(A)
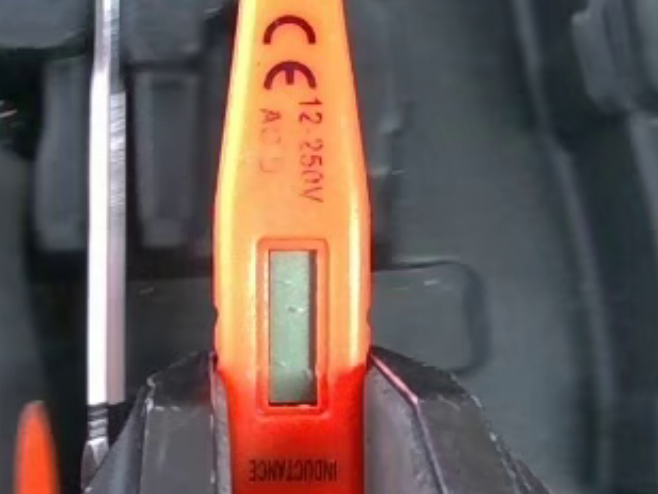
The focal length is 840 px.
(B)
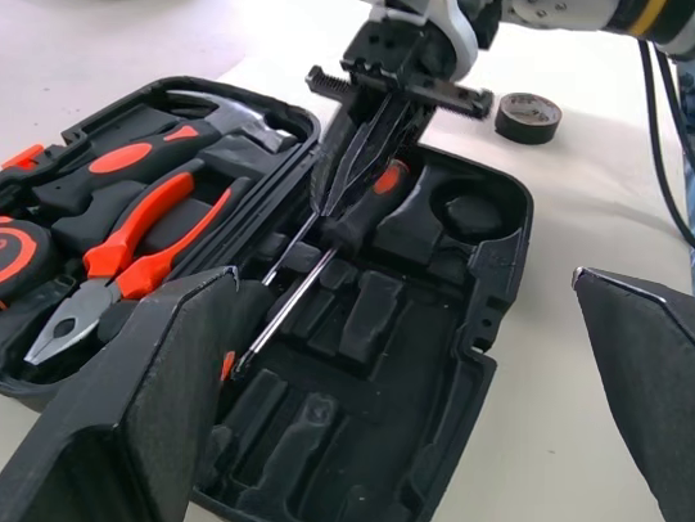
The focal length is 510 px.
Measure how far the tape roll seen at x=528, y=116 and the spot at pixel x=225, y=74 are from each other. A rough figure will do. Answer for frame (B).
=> It's about 10 inches.
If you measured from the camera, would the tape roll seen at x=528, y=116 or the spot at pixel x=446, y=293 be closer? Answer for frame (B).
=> The spot at pixel x=446, y=293, it seems.
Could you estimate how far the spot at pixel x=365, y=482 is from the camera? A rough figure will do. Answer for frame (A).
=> About 4 inches.
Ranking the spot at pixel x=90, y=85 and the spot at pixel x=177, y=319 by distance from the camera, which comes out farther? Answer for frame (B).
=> I think the spot at pixel x=90, y=85.
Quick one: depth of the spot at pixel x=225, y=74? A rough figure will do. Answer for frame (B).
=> Maybe 17 inches.
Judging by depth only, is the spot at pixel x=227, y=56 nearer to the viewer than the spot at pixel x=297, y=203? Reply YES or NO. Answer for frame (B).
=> NO
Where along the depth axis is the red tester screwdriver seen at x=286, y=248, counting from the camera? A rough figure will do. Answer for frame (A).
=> It's roughly 4 inches from the lens.
